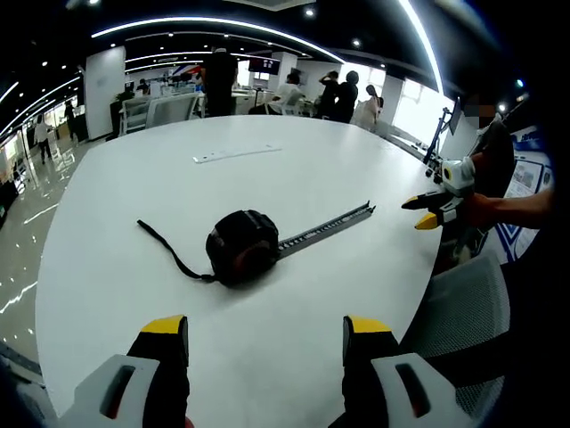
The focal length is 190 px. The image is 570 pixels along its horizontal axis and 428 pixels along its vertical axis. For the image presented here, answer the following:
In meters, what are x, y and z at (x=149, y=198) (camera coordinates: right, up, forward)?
(-0.252, 0.055, 0.320)

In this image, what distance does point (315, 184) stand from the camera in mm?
445

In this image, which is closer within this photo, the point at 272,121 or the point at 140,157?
the point at 140,157

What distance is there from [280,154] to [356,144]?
23.54 inches

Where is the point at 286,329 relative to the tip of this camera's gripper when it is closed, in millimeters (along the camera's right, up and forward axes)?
(11, -61, 78)

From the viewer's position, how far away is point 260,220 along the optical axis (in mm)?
204

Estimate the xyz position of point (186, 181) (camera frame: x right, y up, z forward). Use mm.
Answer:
(-192, 98, 378)

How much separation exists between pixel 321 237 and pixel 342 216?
0.268 ft

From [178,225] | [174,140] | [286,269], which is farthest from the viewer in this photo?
[174,140]

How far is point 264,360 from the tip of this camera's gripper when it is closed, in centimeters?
9.8

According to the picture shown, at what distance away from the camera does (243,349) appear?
169mm

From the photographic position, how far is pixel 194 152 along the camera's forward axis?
0.497 m

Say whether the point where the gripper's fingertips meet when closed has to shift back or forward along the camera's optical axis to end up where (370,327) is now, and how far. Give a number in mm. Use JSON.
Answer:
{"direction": "back", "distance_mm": 32}

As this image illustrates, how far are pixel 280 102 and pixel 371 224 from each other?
9.932 ft

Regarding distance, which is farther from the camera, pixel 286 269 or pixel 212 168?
pixel 212 168

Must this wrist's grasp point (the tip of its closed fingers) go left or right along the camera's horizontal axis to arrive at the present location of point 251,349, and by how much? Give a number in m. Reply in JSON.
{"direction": "left", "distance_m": 0.027}

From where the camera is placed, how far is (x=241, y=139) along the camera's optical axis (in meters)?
0.622

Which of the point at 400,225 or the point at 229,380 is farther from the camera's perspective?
the point at 400,225

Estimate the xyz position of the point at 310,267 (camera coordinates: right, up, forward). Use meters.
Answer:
(0.053, -0.061, 0.263)

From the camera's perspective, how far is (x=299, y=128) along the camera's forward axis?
882 millimetres

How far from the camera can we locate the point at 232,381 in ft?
0.461

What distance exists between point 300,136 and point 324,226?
0.586 meters

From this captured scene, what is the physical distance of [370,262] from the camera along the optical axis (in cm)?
28.5

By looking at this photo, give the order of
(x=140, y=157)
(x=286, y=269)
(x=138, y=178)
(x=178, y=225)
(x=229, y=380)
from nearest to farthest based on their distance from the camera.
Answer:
(x=229, y=380), (x=286, y=269), (x=178, y=225), (x=138, y=178), (x=140, y=157)

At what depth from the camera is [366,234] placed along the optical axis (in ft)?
1.102

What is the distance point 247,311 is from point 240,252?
74 millimetres

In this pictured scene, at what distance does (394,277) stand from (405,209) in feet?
0.933
